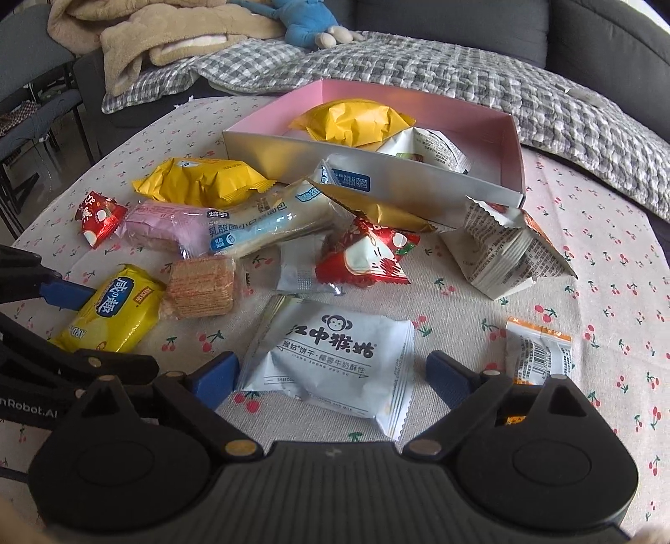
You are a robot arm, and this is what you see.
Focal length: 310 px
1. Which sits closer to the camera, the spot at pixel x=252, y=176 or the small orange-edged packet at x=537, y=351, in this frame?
The small orange-edged packet at x=537, y=351
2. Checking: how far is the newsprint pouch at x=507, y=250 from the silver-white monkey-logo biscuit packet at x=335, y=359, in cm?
About 10.5 centimeters
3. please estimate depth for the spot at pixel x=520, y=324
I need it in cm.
About 15.8 centimeters
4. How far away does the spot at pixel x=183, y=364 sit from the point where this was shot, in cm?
About 15.5 centimeters
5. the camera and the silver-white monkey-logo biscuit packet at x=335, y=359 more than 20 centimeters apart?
No
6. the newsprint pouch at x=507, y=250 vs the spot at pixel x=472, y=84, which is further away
The spot at pixel x=472, y=84
